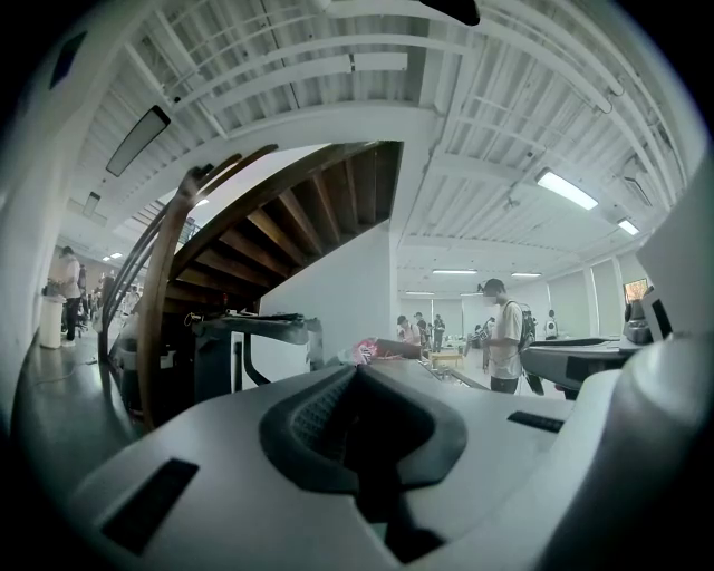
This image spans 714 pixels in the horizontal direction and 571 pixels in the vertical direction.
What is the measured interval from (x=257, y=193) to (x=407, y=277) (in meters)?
4.293

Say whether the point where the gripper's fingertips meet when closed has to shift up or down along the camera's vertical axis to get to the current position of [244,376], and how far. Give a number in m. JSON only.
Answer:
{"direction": "down", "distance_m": 0.466}

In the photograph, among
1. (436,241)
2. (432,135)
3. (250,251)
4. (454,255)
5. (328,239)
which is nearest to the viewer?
(432,135)

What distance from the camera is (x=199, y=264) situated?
128.0cm

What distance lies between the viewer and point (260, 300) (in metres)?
2.349

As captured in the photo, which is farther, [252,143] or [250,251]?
[250,251]

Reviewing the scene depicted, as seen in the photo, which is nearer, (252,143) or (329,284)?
(252,143)

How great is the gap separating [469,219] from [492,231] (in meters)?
0.768

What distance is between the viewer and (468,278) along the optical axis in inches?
167.31

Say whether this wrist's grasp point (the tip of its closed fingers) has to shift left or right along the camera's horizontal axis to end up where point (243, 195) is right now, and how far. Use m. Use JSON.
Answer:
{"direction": "left", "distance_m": 0.866}

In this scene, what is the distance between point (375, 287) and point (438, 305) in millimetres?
3160

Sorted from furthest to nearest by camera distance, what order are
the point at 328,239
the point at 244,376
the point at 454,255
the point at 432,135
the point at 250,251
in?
the point at 454,255, the point at 328,239, the point at 250,251, the point at 432,135, the point at 244,376

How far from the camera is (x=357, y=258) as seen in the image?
2.382 metres

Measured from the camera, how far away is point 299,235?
70.77 inches

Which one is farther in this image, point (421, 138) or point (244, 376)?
point (421, 138)

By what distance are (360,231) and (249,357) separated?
207.5 centimetres

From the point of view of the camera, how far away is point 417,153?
3.964ft

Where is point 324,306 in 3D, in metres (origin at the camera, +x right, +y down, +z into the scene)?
(-0.402, 0.319, 2.254)

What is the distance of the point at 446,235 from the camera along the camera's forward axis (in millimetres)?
3073

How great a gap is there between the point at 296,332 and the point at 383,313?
4.835ft

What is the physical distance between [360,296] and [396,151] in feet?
5.701

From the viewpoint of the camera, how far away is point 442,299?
4542 mm

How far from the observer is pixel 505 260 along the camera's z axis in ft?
11.352

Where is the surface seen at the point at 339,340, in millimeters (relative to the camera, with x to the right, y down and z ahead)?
(-186, 765, 2155)

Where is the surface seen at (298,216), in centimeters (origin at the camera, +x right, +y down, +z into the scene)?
(-52.3, -62.1, 150.4)

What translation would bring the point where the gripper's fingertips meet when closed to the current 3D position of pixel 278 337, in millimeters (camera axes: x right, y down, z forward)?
(-431, 255, 772)

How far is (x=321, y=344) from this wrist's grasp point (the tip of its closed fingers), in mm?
2006
